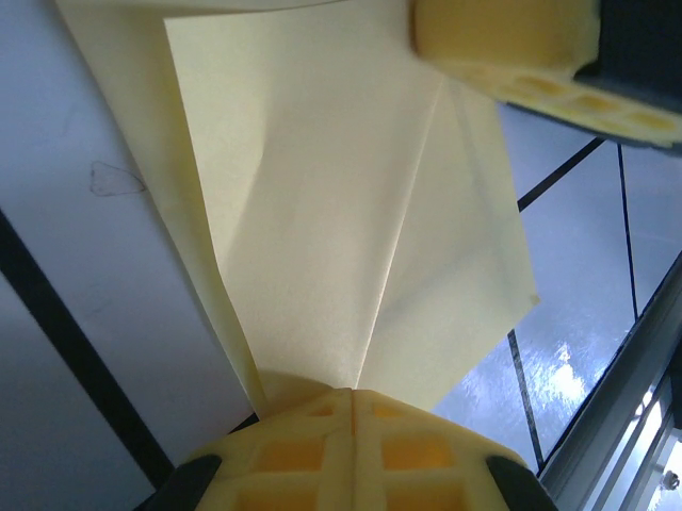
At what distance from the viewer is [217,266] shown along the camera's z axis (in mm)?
73

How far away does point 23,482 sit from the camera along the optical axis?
5.9 centimetres

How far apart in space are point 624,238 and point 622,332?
45 mm

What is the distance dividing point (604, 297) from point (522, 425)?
0.07m

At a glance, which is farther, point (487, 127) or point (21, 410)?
point (487, 127)

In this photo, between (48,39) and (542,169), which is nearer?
(48,39)

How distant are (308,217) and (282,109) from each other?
0.82 inches

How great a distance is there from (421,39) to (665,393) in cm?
26.8

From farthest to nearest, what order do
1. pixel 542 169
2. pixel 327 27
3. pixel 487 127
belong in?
1. pixel 542 169
2. pixel 487 127
3. pixel 327 27

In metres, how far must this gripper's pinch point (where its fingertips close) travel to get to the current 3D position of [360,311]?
0.02

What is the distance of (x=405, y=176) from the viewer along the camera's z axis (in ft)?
0.33

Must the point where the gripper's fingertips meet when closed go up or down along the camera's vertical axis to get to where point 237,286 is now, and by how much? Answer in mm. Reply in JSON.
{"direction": "up", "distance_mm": 29}

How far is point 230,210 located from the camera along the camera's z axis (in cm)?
7.4

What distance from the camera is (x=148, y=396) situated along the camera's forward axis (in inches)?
2.69

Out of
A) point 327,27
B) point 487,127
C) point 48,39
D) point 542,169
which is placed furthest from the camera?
point 542,169

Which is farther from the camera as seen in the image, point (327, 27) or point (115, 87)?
point (327, 27)

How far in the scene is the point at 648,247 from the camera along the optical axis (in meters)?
0.21

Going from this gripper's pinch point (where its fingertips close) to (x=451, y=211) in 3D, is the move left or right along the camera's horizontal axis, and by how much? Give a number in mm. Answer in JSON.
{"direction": "right", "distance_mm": 28}

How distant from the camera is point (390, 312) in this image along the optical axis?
0.330 feet

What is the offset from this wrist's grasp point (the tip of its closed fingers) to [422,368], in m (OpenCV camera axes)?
(0.020, -0.005, 0.016)

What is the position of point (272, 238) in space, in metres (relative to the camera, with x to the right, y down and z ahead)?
(-0.013, -0.004, 0.079)

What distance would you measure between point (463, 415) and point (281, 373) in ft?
0.22

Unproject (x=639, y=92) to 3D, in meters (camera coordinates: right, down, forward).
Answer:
(0.051, -0.028, 0.071)

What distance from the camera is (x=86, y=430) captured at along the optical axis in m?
0.06

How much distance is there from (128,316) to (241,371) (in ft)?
0.07

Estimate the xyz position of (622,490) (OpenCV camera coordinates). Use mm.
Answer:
(145, 119, 214)

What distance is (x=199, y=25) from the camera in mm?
67
